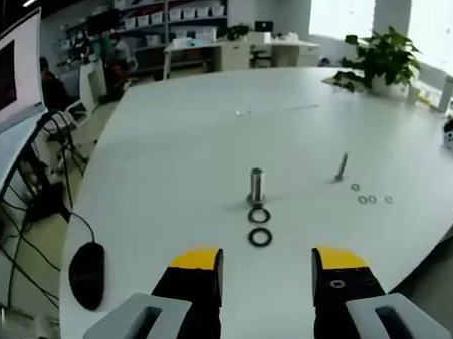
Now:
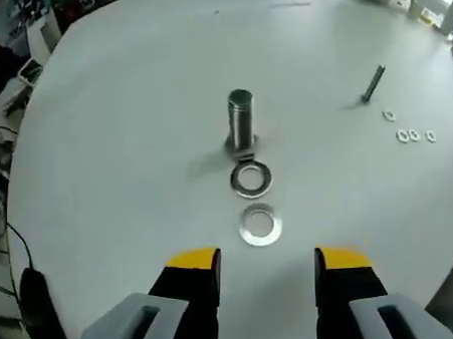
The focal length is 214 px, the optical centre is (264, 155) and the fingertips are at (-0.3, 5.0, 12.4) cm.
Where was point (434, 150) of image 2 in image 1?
[389, 209]
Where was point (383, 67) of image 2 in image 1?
[346, 156]
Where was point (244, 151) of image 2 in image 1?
[256, 202]
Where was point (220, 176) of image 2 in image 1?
[242, 213]
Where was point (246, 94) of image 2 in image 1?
[260, 170]
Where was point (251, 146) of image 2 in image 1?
[260, 199]
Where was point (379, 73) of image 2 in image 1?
[344, 160]
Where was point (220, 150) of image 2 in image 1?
[243, 200]
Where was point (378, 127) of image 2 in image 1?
[346, 194]
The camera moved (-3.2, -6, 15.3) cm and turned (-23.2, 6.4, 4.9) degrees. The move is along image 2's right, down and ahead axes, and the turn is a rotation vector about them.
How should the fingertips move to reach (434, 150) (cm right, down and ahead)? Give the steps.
Match in image 1: (389, 209)
Lens distortion: too large to triangulate
Depth by eye ≈ 22.4 cm
Right of the camera ≈ 23.2 cm
Down from the camera ≈ -0.6 cm
Offset = (right, down, depth) - fingertips = (23.2, -0.6, 22.4) - (-0.3, 5.0, 12.4) = (23.5, -5.6, 10.0) cm
Between the fingers? no
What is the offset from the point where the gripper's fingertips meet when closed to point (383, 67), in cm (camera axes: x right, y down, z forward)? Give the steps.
Match in image 1: (346, 156)
Lens distortion: too large to triangulate
Depth by eye ≈ 20.3 cm
Right of the camera ≈ 13.6 cm
Down from the camera ≈ -10.1 cm
Offset = (right, down, depth) - fingertips = (13.6, -10.1, 20.3) - (-0.3, 5.0, 12.4) = (13.9, -15.1, 7.9) cm
Between the fingers? no
